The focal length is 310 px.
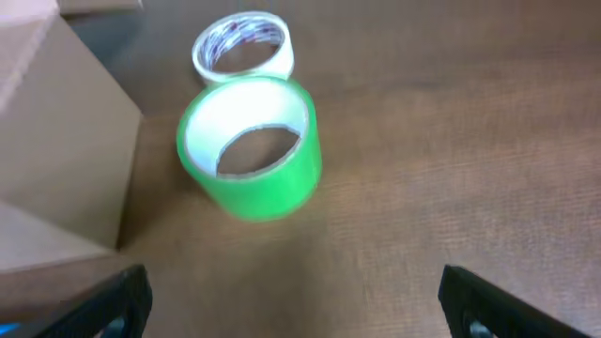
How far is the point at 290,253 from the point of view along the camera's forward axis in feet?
0.645

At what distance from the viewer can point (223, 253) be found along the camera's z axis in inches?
7.98

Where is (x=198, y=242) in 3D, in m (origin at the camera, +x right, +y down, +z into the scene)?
(-0.068, 0.052, 0.210)

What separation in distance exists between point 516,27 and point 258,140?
25.1 centimetres

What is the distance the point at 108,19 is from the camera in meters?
0.382

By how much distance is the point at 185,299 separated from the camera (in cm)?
19.1

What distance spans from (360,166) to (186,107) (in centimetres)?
16.7

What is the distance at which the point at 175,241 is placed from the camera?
212mm

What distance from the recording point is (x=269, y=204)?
0.194 m

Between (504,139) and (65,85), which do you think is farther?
(504,139)

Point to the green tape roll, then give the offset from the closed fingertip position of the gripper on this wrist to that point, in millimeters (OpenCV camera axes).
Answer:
(270,192), offset (-16, -20, 88)

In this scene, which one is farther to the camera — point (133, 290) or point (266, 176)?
point (266, 176)

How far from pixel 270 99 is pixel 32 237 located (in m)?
0.169

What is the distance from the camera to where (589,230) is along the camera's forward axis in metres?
0.178

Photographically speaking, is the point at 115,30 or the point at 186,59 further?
the point at 115,30

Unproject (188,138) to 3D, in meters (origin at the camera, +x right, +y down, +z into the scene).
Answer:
(-0.071, -0.019, 0.196)

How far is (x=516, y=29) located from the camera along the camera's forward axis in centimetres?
27.0

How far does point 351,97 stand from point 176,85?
170mm
